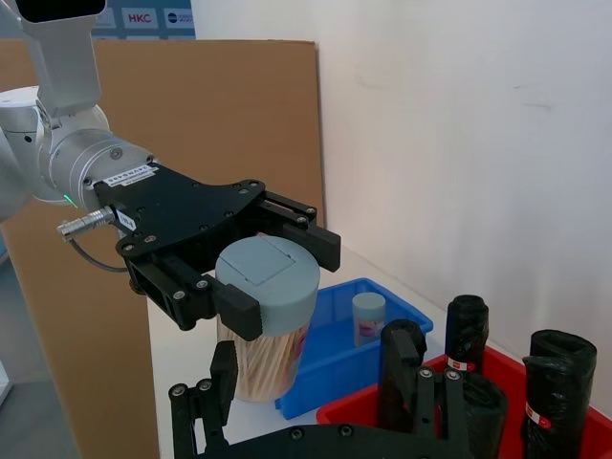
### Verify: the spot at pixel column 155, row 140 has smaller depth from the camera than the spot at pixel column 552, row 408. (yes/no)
no

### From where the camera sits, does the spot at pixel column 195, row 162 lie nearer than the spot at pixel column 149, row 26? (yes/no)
yes

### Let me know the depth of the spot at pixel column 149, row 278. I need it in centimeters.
16.3 centimetres

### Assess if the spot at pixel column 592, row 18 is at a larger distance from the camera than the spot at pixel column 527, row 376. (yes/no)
yes

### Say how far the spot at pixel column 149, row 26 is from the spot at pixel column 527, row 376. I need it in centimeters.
451.1 centimetres

